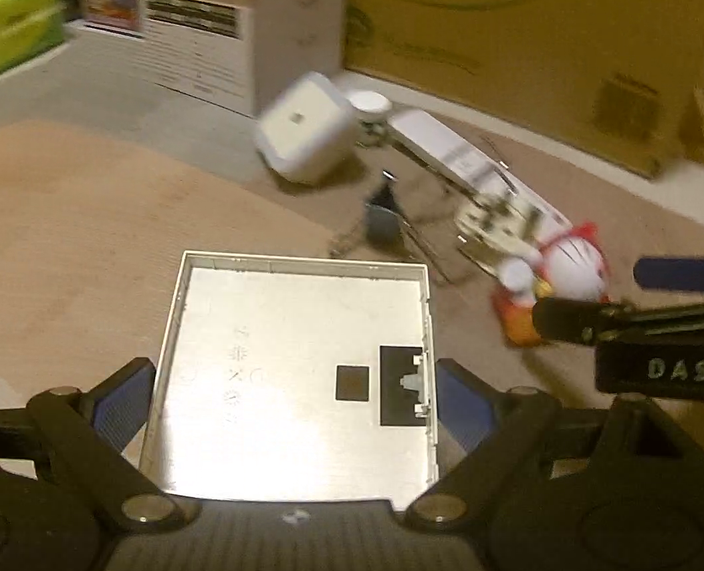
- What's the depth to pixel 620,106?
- 0.347 meters
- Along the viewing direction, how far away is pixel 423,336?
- 0.165 meters
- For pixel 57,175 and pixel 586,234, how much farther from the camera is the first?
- 0.049 meters
